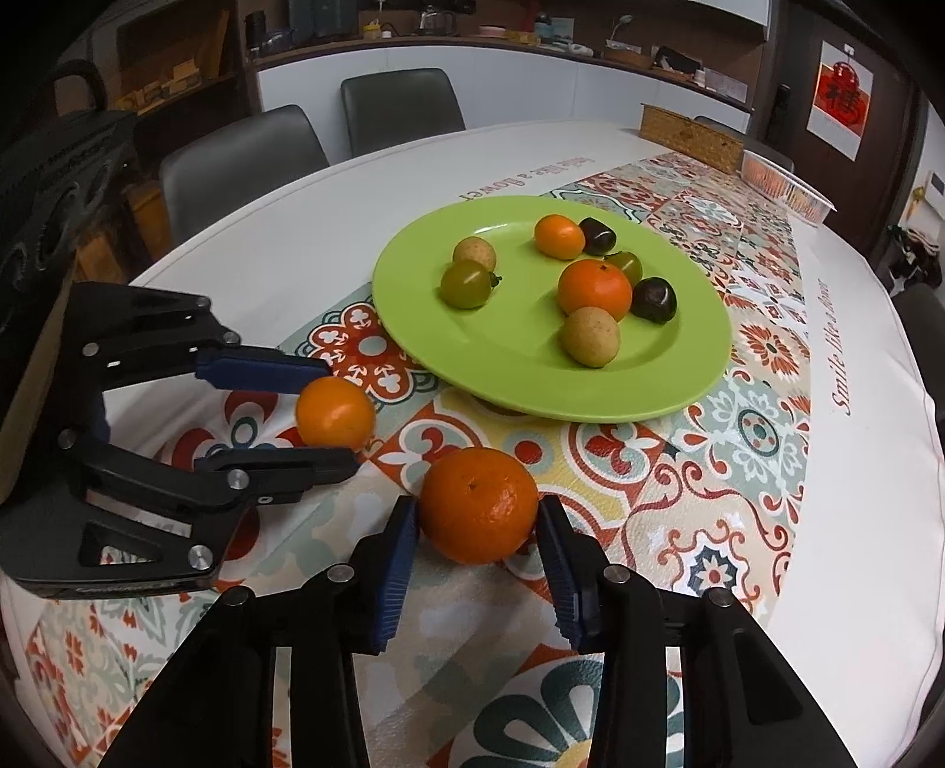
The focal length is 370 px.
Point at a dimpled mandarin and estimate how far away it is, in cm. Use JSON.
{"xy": [479, 505], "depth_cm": 10.5}
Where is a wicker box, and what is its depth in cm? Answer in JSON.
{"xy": [691, 137], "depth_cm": 56.0}
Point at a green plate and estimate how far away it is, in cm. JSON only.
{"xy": [668, 378], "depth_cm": 15.6}
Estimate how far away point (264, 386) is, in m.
0.133
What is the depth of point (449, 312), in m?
0.190
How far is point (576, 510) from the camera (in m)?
0.137
